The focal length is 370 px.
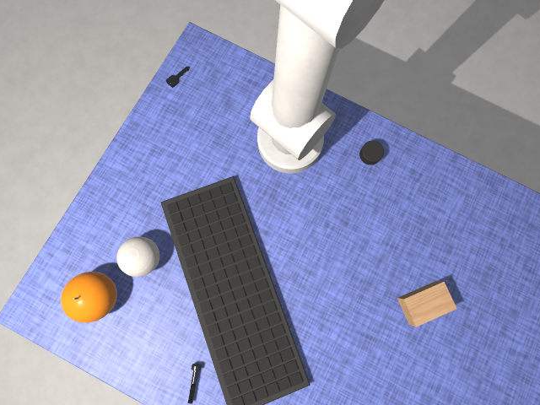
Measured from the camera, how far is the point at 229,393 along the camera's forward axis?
56.6 centimetres

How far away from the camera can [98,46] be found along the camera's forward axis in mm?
1495

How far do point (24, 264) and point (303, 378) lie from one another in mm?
1189

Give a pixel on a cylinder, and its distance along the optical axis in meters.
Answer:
[371,153], 0.630 meters

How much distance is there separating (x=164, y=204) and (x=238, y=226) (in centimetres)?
13.0

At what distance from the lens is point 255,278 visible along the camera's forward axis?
23.55 inches

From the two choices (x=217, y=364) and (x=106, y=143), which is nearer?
(x=217, y=364)

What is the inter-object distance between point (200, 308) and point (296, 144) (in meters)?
0.300

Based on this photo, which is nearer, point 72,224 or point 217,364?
point 217,364

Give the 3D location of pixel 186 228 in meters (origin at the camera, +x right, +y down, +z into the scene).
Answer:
(-0.136, 0.042, 0.616)

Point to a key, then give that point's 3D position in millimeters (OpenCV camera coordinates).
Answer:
(176, 78), at (-169, -227, 682)

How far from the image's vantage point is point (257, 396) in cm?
56.5

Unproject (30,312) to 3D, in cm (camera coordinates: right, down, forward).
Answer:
(-38.2, 17.6, 61.1)

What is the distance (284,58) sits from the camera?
0.384 metres

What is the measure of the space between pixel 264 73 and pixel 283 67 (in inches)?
11.84

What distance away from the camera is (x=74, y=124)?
1434mm

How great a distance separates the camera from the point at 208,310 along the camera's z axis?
1.935 ft

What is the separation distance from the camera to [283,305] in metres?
0.606

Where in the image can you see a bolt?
(194, 378)

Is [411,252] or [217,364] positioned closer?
[217,364]

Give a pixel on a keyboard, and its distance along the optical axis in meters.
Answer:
(234,295), 0.597 meters
